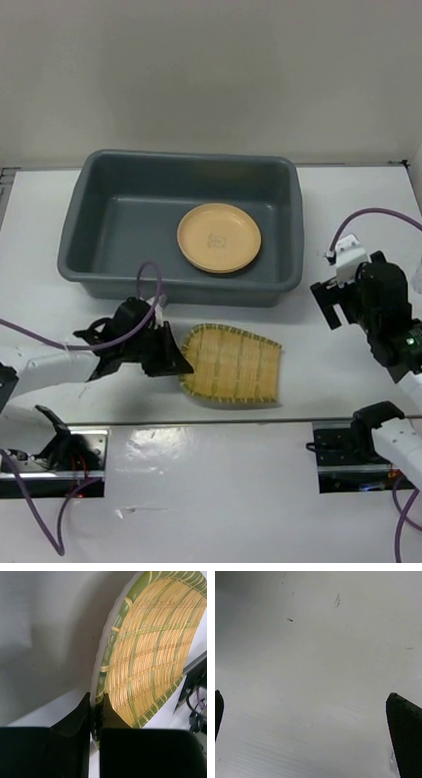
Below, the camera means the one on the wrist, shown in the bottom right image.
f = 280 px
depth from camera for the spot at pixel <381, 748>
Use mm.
Roughly 358 millimetres.
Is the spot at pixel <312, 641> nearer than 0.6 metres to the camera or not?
Yes.
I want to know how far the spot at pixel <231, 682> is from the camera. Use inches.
Roughly 11.6 inches.
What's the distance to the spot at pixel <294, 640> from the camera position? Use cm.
Roughly 31.9 centimetres.
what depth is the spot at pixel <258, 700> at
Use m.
Roughly 0.304 metres.
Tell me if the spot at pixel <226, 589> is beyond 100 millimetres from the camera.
Yes.
